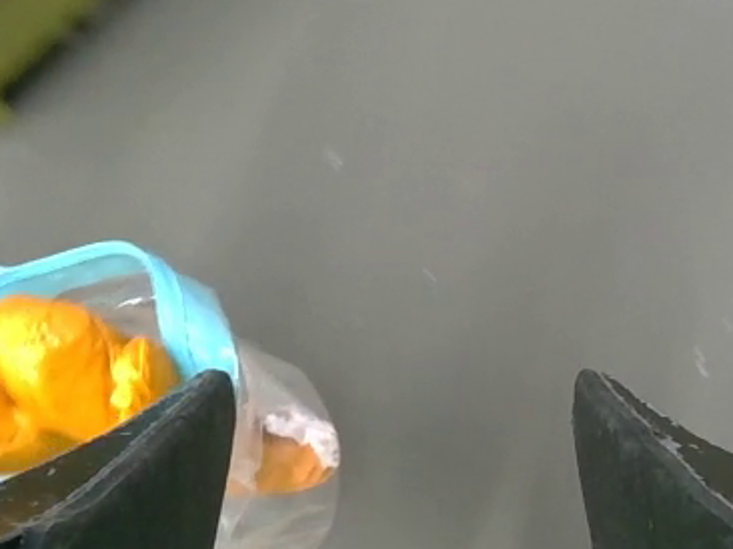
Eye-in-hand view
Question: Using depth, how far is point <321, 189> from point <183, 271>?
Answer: 7.4 cm

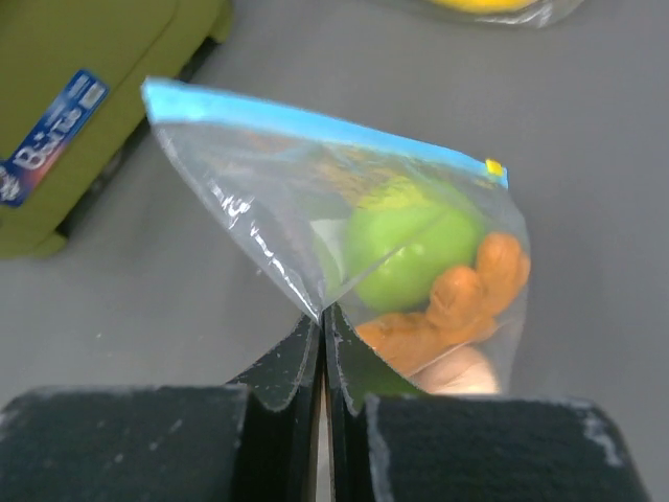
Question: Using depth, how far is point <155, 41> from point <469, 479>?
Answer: 38.6 cm

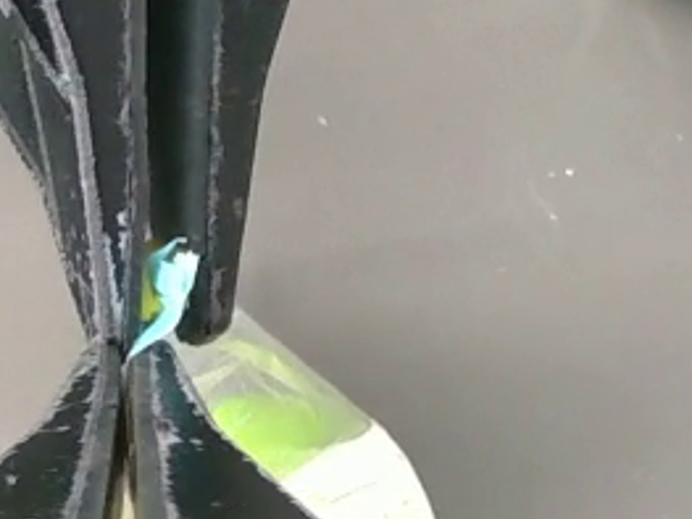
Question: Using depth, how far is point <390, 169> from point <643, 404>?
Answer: 11.9 cm

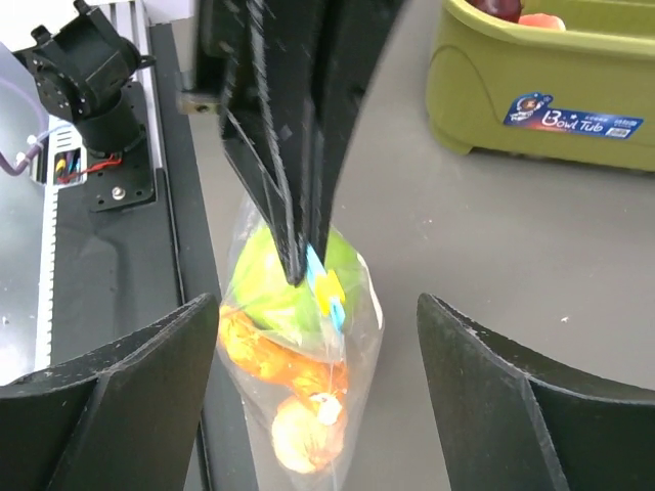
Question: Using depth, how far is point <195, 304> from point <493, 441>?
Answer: 9.4 cm

